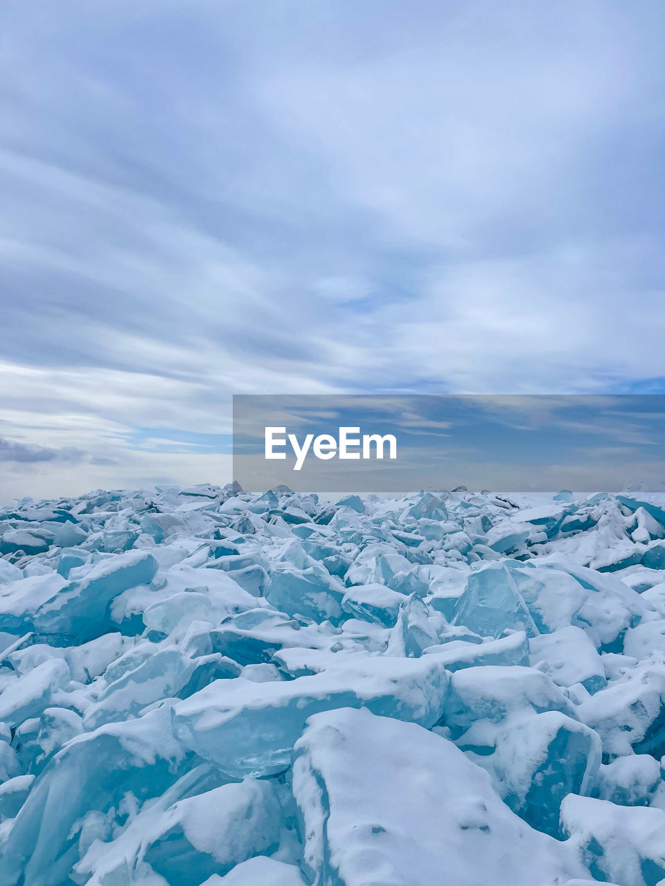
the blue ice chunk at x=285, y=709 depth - 2403 millimeters.
